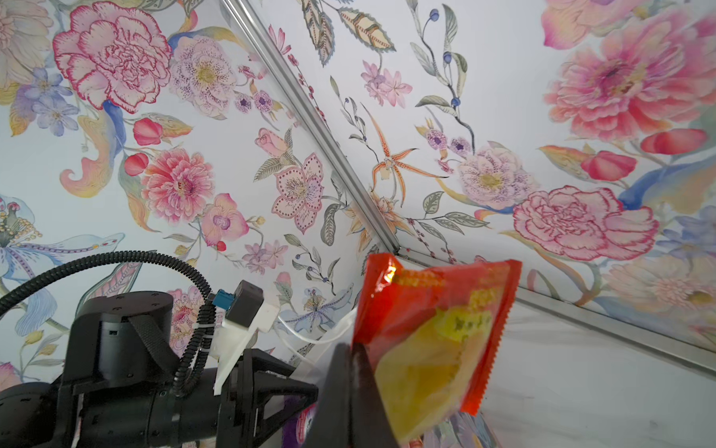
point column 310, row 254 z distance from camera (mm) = 682
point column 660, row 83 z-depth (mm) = 235
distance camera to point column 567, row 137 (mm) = 311
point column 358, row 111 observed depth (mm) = 507
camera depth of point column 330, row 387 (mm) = 75
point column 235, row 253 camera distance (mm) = 576
